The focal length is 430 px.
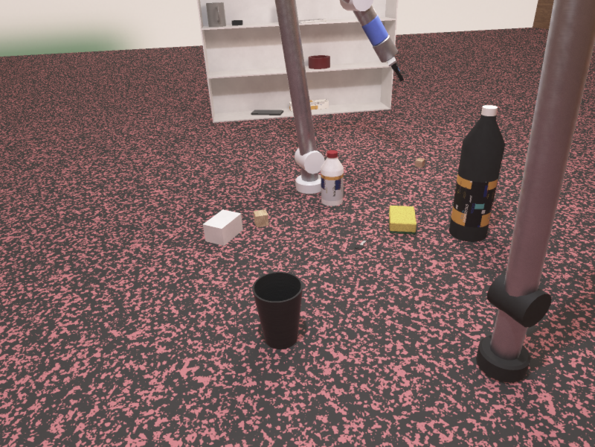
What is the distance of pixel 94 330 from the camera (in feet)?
2.65

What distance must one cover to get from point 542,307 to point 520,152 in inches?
43.64

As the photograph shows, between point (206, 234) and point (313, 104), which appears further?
point (313, 104)

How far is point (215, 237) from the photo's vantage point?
105.7 centimetres

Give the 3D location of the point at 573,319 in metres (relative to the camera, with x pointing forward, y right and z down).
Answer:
(0.787, 0.505, 0.175)

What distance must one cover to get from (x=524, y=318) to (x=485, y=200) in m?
0.43

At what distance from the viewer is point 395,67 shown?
3.997 feet

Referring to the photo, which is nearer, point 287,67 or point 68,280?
point 68,280

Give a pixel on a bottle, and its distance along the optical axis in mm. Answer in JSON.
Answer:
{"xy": [477, 178], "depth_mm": 955}

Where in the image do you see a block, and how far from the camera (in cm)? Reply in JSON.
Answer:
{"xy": [222, 227], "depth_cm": 103.8}

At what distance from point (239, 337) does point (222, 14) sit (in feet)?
5.24

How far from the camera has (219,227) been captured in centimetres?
103.9

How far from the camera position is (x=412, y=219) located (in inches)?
42.38

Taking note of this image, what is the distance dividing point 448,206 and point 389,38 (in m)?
0.51

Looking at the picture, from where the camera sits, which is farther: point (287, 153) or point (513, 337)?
point (287, 153)

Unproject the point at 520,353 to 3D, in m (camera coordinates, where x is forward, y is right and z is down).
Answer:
(0.674, 0.350, 0.204)

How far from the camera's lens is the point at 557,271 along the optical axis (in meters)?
0.92

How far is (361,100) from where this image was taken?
2250 mm

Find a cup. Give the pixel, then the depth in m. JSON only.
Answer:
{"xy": [279, 313], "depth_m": 0.695}

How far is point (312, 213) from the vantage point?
1191 millimetres
